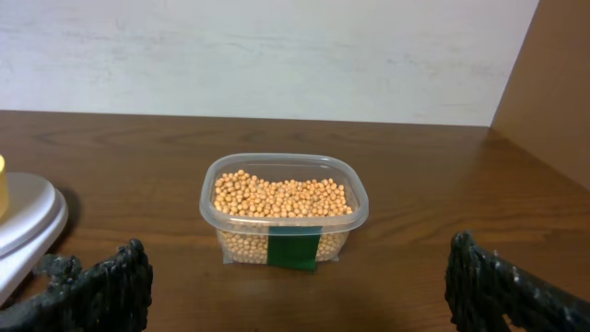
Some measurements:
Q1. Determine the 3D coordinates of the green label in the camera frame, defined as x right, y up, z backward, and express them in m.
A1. (0.000, -0.079, -0.278)

